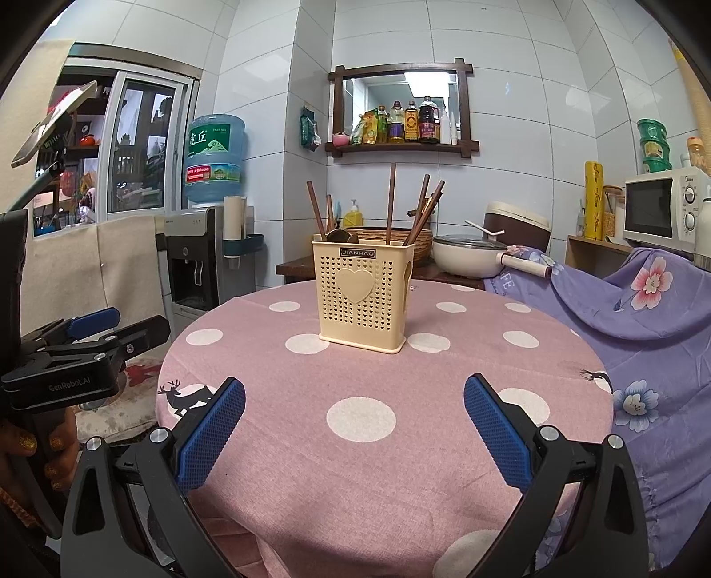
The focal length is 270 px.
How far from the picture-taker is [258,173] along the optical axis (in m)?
1.060

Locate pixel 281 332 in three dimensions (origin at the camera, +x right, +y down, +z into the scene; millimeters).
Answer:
(-128, 57, 456)

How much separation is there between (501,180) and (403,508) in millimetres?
1353

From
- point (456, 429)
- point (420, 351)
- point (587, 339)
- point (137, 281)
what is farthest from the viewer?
point (137, 281)

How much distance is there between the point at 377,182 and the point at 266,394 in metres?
1.247

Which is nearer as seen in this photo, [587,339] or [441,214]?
[587,339]

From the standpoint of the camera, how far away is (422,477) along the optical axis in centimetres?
18.3

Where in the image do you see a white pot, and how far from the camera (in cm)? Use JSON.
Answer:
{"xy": [466, 260], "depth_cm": 83.9}

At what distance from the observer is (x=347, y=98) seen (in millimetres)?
1210

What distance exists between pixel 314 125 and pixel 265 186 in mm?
377

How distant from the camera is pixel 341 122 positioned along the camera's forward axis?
1.241m

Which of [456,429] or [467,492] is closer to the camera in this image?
[467,492]

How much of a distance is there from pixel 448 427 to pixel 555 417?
132 millimetres

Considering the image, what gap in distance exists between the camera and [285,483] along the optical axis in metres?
0.176

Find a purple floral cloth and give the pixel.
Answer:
(644, 311)

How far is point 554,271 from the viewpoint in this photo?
0.693 metres

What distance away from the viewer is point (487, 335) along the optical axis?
44.5 cm

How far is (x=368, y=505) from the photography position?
0.158m

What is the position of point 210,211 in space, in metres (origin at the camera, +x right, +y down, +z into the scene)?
(-0.537, -0.327, 0.874)
